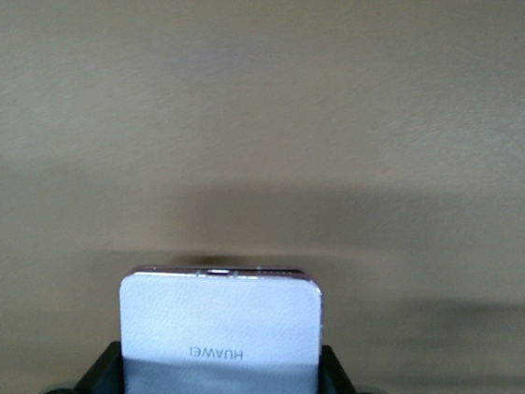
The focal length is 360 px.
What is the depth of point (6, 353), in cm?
19.0
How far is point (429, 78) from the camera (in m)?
0.174
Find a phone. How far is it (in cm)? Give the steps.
Location: (222, 341)
Edge pixels: (123, 357), (319, 357)
Size in pixels = 319 - 123 = 196 px
True size: about 7.3 cm
Distance from the camera = focal length * true size / size in pixels = 360 * 7.3 / 196 = 13.4 cm
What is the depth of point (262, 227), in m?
0.184
